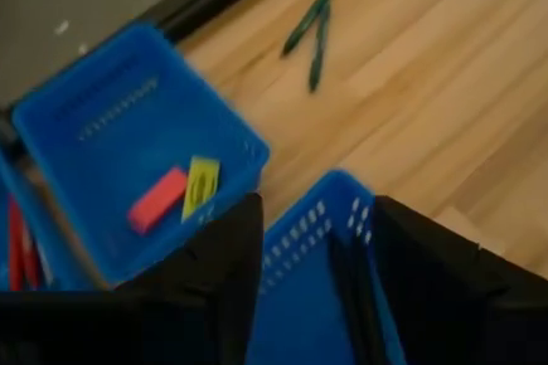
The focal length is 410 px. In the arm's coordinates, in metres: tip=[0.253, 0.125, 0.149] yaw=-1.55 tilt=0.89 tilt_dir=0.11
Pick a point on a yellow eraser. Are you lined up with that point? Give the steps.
Yellow eraser: pixel (204, 168)
Spot straight below the gripper: (333, 311)
Gap right in the picture ≈ -0.084 m
Gap up in the picture ≈ 0.094 m
Picture right, in the arm's axes = (cos(yaw), sin(yaw)) = (cos(-1.55), sin(-1.55)) = (0.021, -1.000)
Picture up, in the arm's axes = (-sin(yaw), cos(yaw)) = (1.000, 0.021)
Move = gap right × picture right + gap up × picture up = -0.084 × (0.021, -1.000) + 0.094 × (1.000, 0.021) = (0.092, 0.086) m
New position = tip + move = (0.253, 0.125) + (0.092, 0.086) = (0.345, 0.211) m
Distance to move = √(0.092² + 0.086²) = 0.126 m
Lined up (within 0.02 m)? 0.126 ≥ 0.02, so no
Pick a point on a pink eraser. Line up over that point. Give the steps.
Pink eraser: pixel (168, 189)
Spot straight below the gripper: (333, 311)
Gap right in the picture ≈ -0.109 m
Gap up in the picture ≈ 0.080 m
Picture right, in the arm's axes = (cos(yaw), sin(yaw)) = (cos(-1.55), sin(-1.55)) = (0.021, -1.000)
Picture up, in the arm's axes = (-sin(yaw), cos(yaw)) = (1.000, 0.021)
Move = gap right × picture right + gap up × picture up = -0.109 × (0.021, -1.000) + 0.080 × (1.000, 0.021) = (0.078, 0.111) m
New position = tip + move = (0.253, 0.125) + (0.078, 0.111) = (0.331, 0.236) m
Distance to move = √(0.078² + 0.111²) = 0.136 m
Lined up before the move (within 0.02 m)? 0.136 ≥ 0.02, so no
